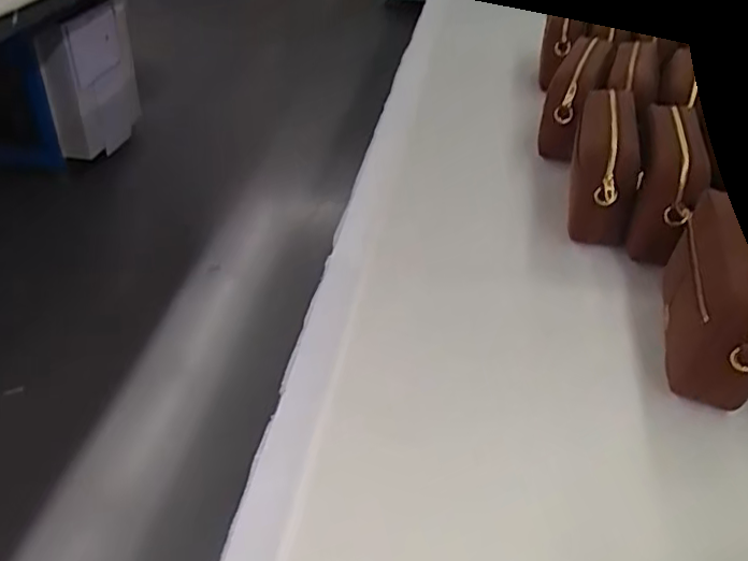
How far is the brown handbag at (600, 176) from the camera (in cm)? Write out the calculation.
Endpoints: (614, 89), (595, 245)
True size ≈ 18.3 cm
Size in pixels = √((614 - 595)² + (245 - 89)²) = 157 px
Focal length ≈ 660 px
Distance from the camera = focal length × true size / size in pixels = 660 × 18.3 / 157 = 76.9 cm
